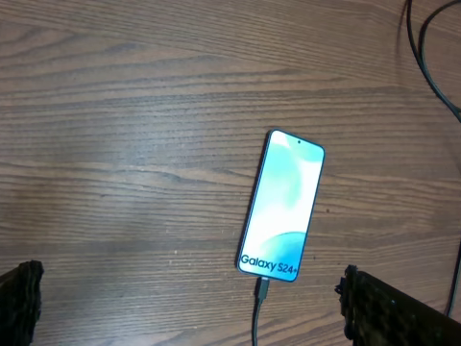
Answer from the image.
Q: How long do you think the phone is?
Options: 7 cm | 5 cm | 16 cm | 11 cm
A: 16 cm
